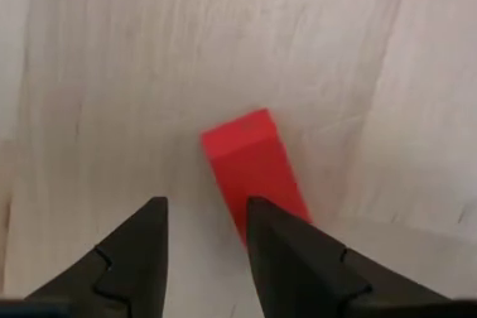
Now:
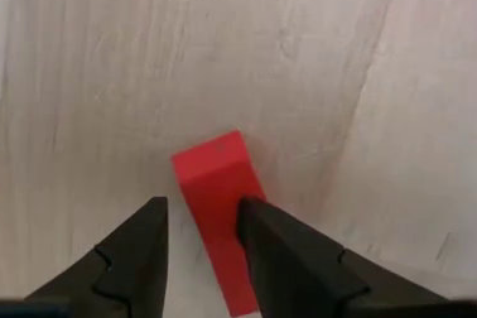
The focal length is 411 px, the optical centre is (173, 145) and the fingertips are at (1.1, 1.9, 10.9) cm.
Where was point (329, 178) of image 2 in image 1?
[352, 150]
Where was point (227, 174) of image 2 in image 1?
[255, 152]
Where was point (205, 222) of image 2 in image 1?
[233, 200]
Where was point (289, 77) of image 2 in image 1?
[312, 51]
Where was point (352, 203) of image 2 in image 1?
[375, 175]
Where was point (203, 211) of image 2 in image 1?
[232, 189]
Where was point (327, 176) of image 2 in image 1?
[350, 148]
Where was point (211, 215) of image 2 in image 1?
[240, 192]
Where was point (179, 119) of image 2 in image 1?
[206, 96]
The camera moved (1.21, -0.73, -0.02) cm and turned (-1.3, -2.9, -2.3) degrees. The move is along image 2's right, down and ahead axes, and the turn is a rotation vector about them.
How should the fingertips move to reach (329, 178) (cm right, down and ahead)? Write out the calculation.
Match in image 1: (352, 150)
Lens distortion: small
With the camera's turn undone = (352, 150) rotated by (1.3, 2.9, 2.3) degrees = (377, 148)
Parallax in x = 377 - 329 = 48 px
Pixels from centre = 377 - 173 = 204 px
Depth = (focal length × move right - pixels from centre × move ahead) / parallax = (411 × 1.21 - 204 × (-0.02)) / 48 = (497.31 - (-4.08)) / 48 = 501.39 / 48 = 10.4 cm
Right of the camera = (x - centre x) × depth / focal length = (329 - 173) × 10.4 / 411 = 3.9 cm
Down from the camera = (y - centre y) × depth / focal length = (178 - 145) × 10.4 / 411 = 0.8 cm
Offset = (right, down, depth) - fingertips = (3.9, 0.8, 10.4) - (1.1, 1.9, 10.9) = (2.8, -1.1, -0.5) cm
Would the fingertips close on that exact spot? maybe
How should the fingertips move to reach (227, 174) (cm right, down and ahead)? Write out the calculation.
Match in image 1: (255, 152)
Lens distortion: small
With the camera's turn undone = (255, 152) rotated by (1.3, 2.9, 2.3) degrees = (277, 146)
Parallax in x = 277 - 227 = 50 px
Pixels from centre = 277 - 173 = 104 px
Depth = (focal length × move right - pixels from centre × move ahead) / parallax = (411 × 1.21 - 104 × (-0.02)) / 50 = (497.31 - (-2.08)) / 50 = 499.39 / 50 = 10.0 cm
Right of the camera = (x - centre x) × depth / focal length = (227 - 173) × 10.0 / 411 = 1.3 cm
Down from the camera = (y - centre y) × depth / focal length = (174 - 145) × 10.0 / 411 = 0.7 cm
Offset = (right, down, depth) - fingertips = (1.3, 0.7, 10.0) - (1.1, 1.9, 10.9) = (0.2, -1.2, -0.9) cm
Would the fingertips close on that exact spot? maybe
